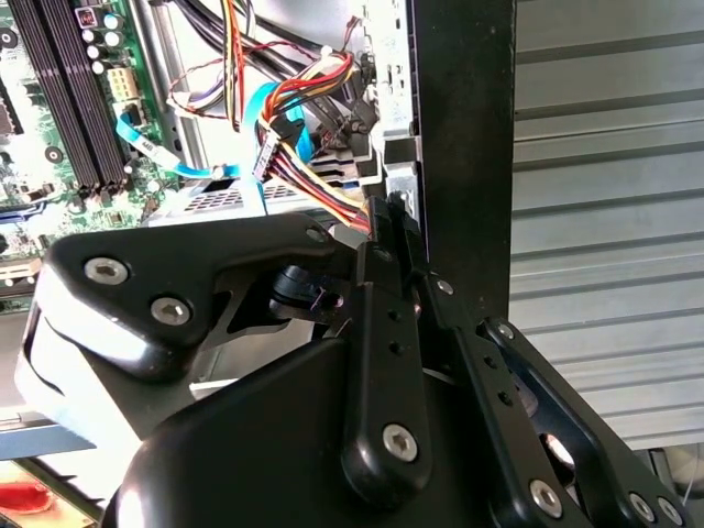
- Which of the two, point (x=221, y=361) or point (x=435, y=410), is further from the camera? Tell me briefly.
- The farther one is point (x=221, y=361).
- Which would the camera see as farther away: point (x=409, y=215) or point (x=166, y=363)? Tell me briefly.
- Point (x=409, y=215) sits farther back.
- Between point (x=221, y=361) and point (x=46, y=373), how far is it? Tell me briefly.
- I'd say 16.7 cm.
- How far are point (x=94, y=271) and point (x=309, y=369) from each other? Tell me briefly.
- 4.0 cm
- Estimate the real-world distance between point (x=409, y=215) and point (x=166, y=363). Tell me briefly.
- 12.6 cm
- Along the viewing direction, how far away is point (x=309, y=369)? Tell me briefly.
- Point (x=309, y=369) sits about 7.9 cm away.
